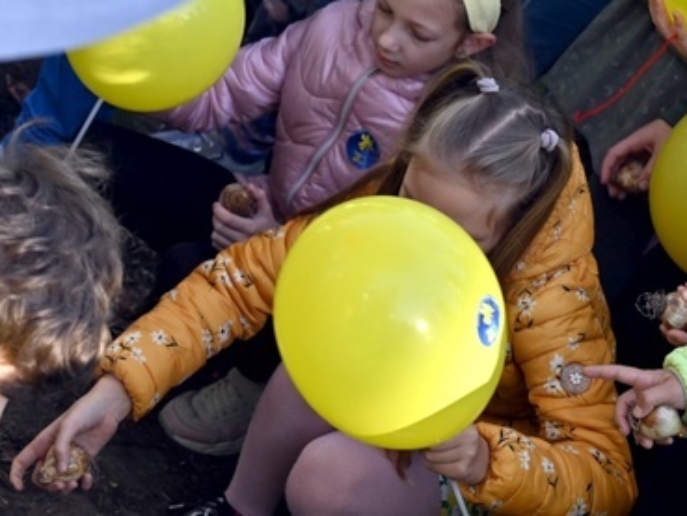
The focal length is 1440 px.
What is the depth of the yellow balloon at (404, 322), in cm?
183.9
